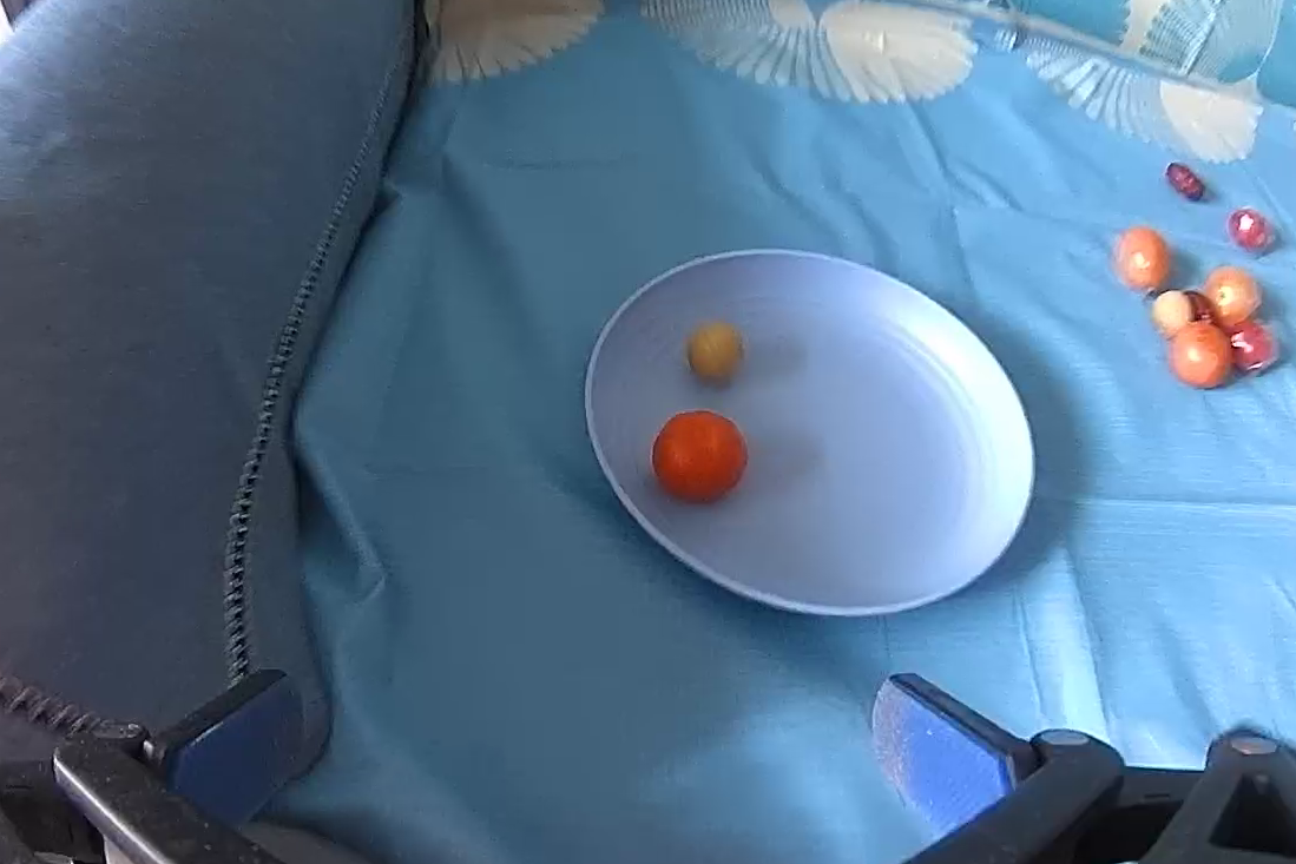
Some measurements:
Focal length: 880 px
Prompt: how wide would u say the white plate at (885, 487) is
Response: 0.20 meters.

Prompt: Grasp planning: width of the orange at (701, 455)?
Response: 0.04 meters.

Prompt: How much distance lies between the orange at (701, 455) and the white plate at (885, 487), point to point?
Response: 0.08 meters.

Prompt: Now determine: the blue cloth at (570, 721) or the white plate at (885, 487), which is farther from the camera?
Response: The white plate.

